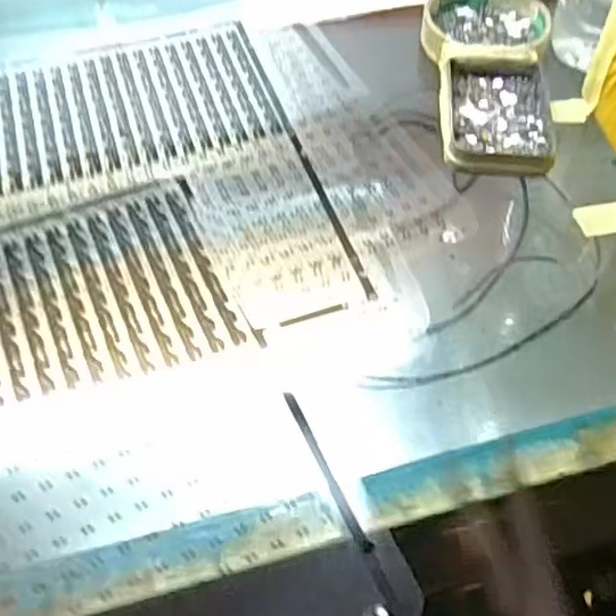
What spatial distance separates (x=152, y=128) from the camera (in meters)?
0.396

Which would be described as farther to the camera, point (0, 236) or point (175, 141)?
point (175, 141)

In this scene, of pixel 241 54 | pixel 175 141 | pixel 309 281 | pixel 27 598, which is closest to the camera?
pixel 27 598

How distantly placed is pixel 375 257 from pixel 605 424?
0.419 feet

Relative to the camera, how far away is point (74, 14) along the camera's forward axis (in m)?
0.705

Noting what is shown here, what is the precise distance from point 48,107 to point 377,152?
19.3 centimetres

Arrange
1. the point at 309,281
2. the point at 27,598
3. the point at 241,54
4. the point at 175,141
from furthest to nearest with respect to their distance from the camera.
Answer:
the point at 241,54
the point at 175,141
the point at 309,281
the point at 27,598

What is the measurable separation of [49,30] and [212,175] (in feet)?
1.517

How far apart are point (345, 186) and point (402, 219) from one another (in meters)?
0.037

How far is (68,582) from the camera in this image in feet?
0.871

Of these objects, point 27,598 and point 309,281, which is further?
point 309,281

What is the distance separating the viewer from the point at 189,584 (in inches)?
10.62

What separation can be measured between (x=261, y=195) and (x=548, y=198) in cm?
29.8

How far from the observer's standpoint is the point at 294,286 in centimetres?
33.7

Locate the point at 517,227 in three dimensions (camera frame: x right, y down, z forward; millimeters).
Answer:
(173, -67, 567)

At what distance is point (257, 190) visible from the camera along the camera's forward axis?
0.370m

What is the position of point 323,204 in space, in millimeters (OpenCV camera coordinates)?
(9, -55, 365)

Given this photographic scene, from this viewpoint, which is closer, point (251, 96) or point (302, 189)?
point (302, 189)

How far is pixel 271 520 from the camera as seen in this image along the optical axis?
0.277m

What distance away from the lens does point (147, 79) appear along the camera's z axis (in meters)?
0.421

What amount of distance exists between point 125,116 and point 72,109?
0.031 meters

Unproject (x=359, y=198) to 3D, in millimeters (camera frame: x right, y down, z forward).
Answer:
(28, -59, 369)

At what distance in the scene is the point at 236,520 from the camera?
0.910ft
